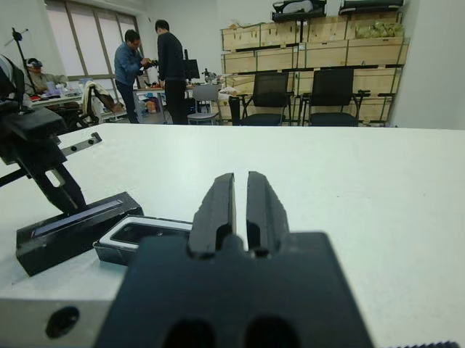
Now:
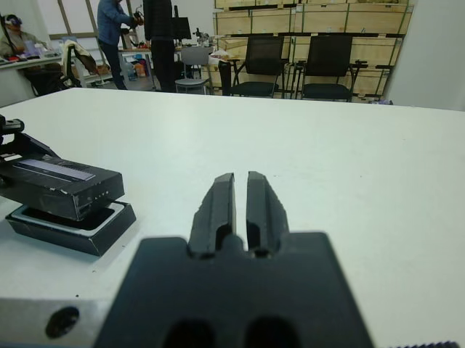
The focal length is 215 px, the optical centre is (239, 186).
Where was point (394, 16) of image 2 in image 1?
[392, 48]
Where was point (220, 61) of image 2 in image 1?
[230, 96]
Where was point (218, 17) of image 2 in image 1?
[225, 58]
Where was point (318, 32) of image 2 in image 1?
[320, 66]
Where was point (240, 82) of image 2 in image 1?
[249, 114]
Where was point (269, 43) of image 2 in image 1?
[274, 78]
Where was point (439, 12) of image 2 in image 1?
[436, 42]
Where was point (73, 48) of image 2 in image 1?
[93, 88]
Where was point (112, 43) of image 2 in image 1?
[128, 83]
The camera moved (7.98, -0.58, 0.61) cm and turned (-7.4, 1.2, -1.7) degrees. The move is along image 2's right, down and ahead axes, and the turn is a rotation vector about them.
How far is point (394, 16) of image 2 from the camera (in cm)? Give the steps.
Match in image 1: (392, 48)
Lens distortion: too large to triangulate
Estimated depth ≈ 187.7 cm
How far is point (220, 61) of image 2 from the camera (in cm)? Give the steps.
Match in image 1: (230, 96)
Lens distortion: small
Corrected for the turn = (230, 96) rotated by (7.4, -1.2, 1.7) degrees = (228, 61)
Parallax in x = 228 - 220 = 8 px, too small to triangulate
Estimated depth ≈ 231.8 cm
